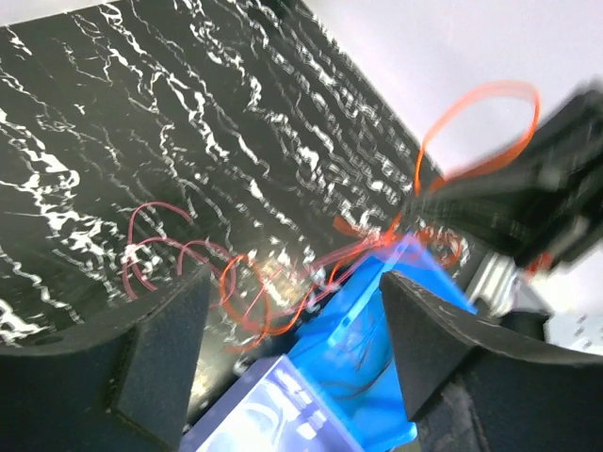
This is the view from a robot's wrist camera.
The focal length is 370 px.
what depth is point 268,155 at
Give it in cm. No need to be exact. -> 57 cm
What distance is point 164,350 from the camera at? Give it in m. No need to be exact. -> 0.09 m
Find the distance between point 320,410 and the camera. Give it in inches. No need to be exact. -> 16 in
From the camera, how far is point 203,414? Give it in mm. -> 412 mm
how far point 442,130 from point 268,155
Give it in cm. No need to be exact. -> 41 cm
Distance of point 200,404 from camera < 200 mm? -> no
